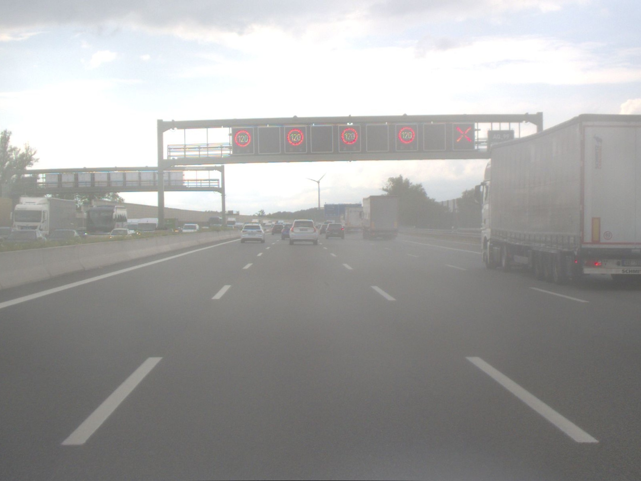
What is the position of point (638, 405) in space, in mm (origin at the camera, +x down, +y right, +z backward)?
(1387, 2683, -11640)

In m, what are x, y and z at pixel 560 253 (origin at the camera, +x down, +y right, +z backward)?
(0.28, 5.29, -30.35)

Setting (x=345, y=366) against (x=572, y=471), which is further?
(x=345, y=366)

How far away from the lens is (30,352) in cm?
1631

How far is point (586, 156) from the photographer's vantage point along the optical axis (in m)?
32.0

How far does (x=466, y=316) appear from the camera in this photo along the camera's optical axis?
74.0 feet

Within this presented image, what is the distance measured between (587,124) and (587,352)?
651 inches

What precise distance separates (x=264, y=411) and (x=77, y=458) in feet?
8.03

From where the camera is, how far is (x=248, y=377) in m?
13.5

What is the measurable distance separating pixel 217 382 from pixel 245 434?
10.5 ft

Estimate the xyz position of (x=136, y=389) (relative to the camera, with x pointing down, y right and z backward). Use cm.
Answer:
(135, -167, -1249)

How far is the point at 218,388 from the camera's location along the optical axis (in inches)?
497

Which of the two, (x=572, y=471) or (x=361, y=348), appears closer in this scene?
(x=572, y=471)

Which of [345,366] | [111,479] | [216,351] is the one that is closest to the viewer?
[111,479]

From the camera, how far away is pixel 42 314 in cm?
2227

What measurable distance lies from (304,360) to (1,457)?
21.2 feet

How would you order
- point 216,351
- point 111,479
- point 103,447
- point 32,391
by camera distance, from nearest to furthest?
1. point 111,479
2. point 103,447
3. point 32,391
4. point 216,351

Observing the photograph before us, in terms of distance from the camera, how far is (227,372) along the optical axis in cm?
1395

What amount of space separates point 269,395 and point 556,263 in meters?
24.7

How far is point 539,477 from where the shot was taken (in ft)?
27.1

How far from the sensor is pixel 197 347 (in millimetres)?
16626

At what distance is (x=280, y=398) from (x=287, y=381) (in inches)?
43.1

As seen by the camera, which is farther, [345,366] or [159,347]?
[159,347]
